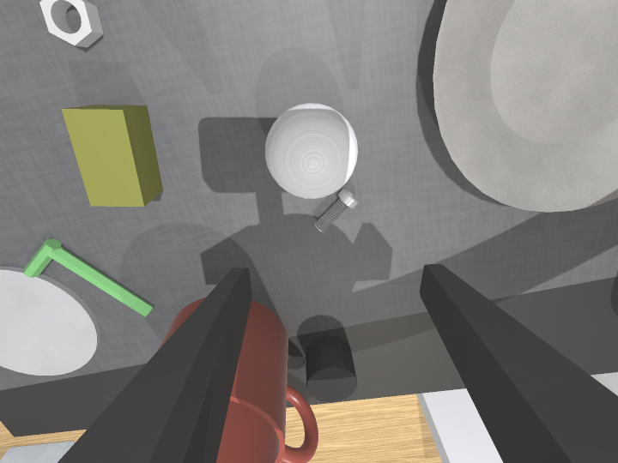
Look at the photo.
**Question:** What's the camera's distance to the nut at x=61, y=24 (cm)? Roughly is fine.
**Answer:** Around 15 cm.

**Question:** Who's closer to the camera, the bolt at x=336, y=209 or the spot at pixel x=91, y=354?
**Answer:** The bolt at x=336, y=209, I think.

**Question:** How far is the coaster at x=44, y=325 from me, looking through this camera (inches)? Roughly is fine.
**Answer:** That's 9 in.

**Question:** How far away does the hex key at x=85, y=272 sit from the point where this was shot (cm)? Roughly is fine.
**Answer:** Roughly 20 cm.

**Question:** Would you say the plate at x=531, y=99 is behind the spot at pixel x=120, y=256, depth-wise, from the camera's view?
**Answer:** no

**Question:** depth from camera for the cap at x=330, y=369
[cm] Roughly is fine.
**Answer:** Roughly 22 cm.

